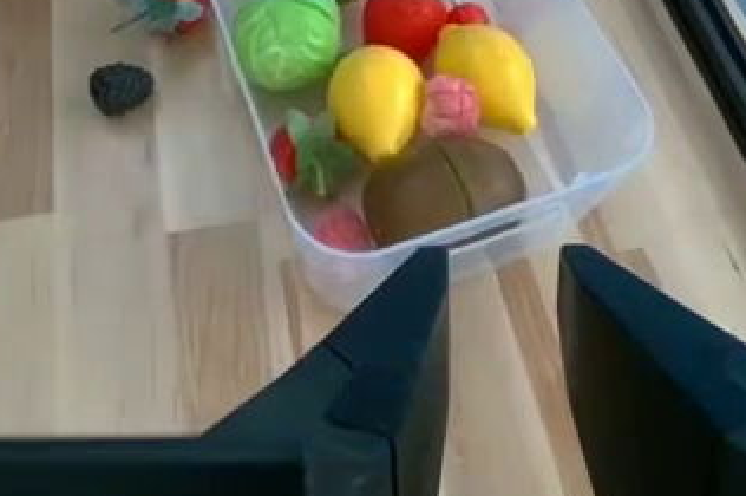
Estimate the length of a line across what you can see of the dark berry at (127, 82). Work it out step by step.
True size: about 2.7 cm
Edges: (92, 101), (149, 72)
Size in pixels = sqrt((149 - 92)^2 + (101 - 72)^2) = 64 px
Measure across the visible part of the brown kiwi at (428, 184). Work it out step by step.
True size: about 6.5 cm
Edges: (361, 207), (511, 157)
Size in pixels = sqrt((511 - 361)^2 + (207 - 157)^2) = 158 px
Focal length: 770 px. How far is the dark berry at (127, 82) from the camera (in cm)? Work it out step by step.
Depth = focal length * true size / size in pixels = 770 * 2.7 / 64 = 32.5 cm
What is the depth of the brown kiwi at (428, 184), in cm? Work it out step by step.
Depth = focal length * true size / size in pixels = 770 * 6.5 / 158 = 31.7 cm
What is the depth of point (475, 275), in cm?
32.8
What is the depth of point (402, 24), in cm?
35.1
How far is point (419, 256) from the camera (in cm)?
10.2
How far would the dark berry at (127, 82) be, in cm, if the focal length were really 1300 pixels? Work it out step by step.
Depth = focal length * true size / size in pixels = 1300 * 2.7 / 64 = 54.8 cm
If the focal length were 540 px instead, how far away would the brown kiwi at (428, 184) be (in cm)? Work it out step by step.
Depth = focal length * true size / size in pixels = 540 * 6.5 / 158 = 22.2 cm
